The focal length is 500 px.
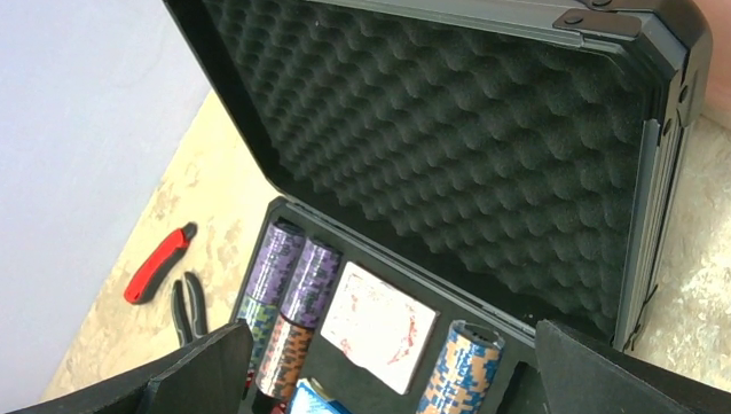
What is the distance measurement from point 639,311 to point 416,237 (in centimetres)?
16.4

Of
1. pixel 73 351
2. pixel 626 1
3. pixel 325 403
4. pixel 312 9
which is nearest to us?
pixel 626 1

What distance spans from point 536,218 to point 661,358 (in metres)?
0.138

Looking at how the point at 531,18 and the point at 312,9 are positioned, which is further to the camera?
the point at 312,9

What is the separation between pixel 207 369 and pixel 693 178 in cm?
31.4

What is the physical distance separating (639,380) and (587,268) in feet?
0.595

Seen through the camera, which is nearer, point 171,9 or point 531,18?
point 531,18

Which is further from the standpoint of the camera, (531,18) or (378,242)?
(378,242)

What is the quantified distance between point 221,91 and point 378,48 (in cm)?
19.1

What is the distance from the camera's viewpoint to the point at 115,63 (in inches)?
23.25

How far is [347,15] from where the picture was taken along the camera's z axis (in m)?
0.252

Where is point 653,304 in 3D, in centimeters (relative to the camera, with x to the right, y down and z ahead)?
(18.6, 6.3, 30.7)

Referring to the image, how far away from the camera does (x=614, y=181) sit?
19.5cm

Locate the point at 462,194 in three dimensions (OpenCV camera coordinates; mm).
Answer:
(58, -7, 295)

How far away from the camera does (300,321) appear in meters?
0.417

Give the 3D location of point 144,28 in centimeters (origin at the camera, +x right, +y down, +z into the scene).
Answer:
(-25.0, -20.3, 58.2)

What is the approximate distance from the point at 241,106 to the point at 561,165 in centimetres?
28.1

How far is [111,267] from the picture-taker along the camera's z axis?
0.781 meters

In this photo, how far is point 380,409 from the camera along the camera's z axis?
36.7 centimetres

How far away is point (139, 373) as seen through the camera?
99mm

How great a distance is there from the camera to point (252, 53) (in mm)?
363

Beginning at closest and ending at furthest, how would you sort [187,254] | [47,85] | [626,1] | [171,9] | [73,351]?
1. [626,1]
2. [171,9]
3. [47,85]
4. [187,254]
5. [73,351]

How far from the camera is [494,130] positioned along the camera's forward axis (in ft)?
0.771
